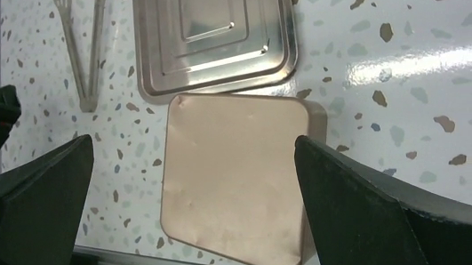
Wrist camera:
The metal tray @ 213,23, relative to the gripper: left side or right side?
A) right
B) left
-> A
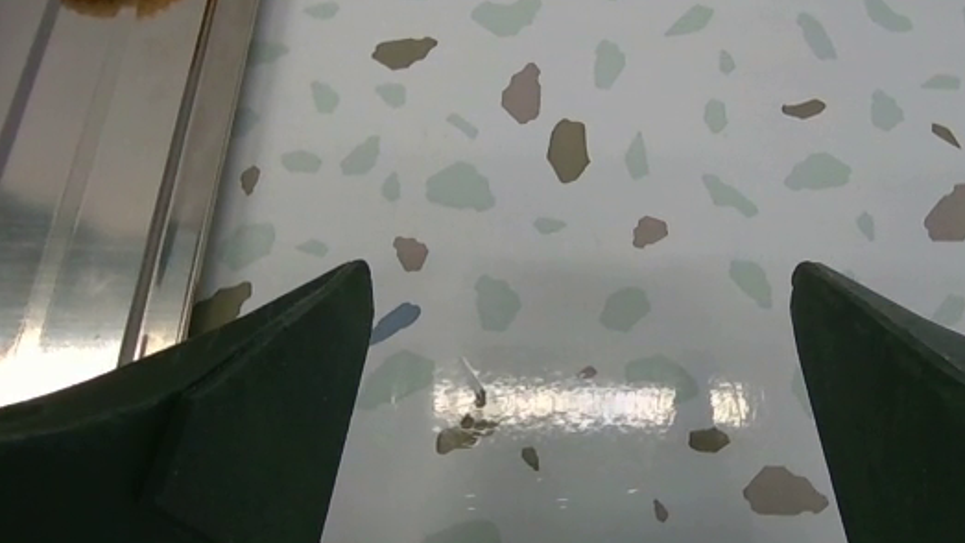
The metal tray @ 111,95, relative to the gripper: left side or right side?
A) right
B) left
-> B
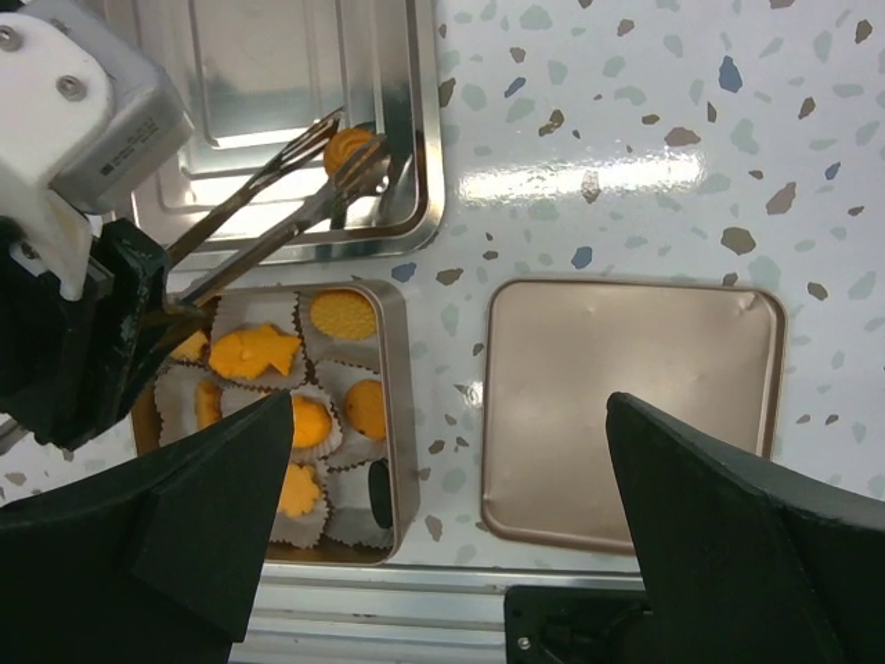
The metal tray @ 696,352, relative to the gripper: left side or right side?
A) right
B) left
-> A
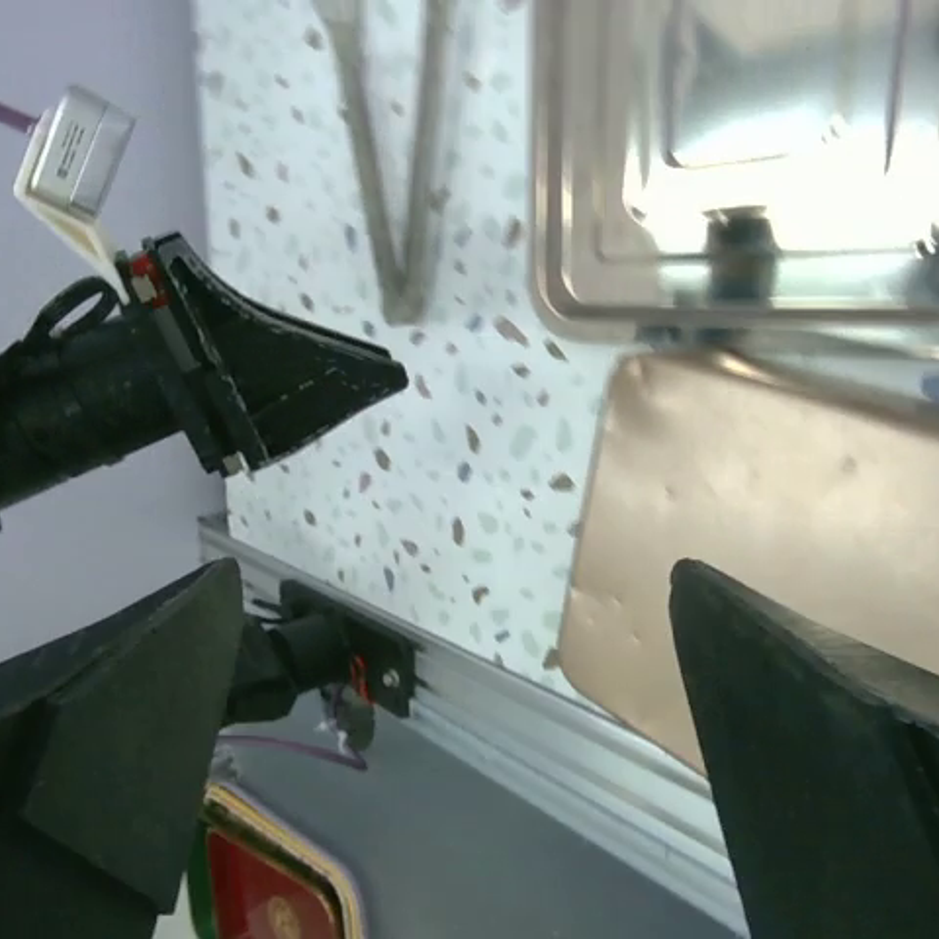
The metal tray @ 900,519, relative to the gripper: left side or right side?
A) left
B) right
-> B
